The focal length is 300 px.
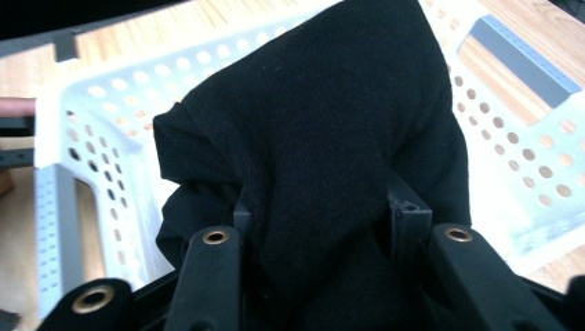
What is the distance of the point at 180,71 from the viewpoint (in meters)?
0.215

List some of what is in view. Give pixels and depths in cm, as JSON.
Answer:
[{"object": "cloth", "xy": [324, 137], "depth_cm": 7.2}, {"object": "basket", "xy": [524, 159], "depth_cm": 21.0}]

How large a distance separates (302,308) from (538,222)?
0.227m

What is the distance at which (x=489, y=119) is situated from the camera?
8.84 inches

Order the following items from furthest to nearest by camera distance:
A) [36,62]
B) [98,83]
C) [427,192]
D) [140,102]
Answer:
1. [36,62]
2. [140,102]
3. [98,83]
4. [427,192]

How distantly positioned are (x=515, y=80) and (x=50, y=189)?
14.82 inches

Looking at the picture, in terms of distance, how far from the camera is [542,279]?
20.3 centimetres

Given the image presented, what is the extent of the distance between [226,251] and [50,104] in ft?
0.607

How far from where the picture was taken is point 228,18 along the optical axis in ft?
1.133

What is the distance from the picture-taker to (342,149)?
2.79 inches

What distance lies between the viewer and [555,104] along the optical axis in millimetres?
182

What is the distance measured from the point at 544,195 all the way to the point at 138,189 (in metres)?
0.298

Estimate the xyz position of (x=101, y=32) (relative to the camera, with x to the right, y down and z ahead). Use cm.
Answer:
(-21.7, -15.2, 33.9)

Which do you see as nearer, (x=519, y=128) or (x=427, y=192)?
(x=427, y=192)

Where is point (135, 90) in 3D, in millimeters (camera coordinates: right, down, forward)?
(-111, -53, 213)

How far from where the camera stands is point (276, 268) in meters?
0.065

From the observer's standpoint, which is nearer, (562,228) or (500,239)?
(562,228)

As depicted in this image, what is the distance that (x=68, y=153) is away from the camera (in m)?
0.173
